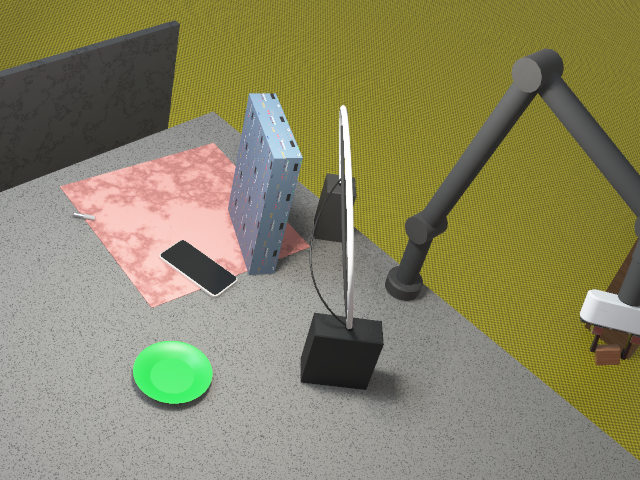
Comparing how far the phone at (198, 268) and the block at (607, 354) are from the camera, the nearer is the block.
Comparing how far the plate at (172, 372) and point (380, 179) are from the camera, the nearer is the plate at (172, 372).
Comparing how far the box at (263, 182) and point (444, 162) are from the camera, the nearer is the box at (263, 182).
Comparing how far point (158, 267) and point (616, 187) are from the camera, the nearer is point (616, 187).
Comparing how far point (249, 388) and point (486, 217) are from the camera, the nearer is point (249, 388).
The image puts point (253, 370) at a depth of 1.7 metres.
The real-world distance between the block at (607, 354) and the plate at (172, 372) is approximately 0.8 metres.
Straight-line distance, the box at (263, 182) to point (486, 217): 1.9 metres.
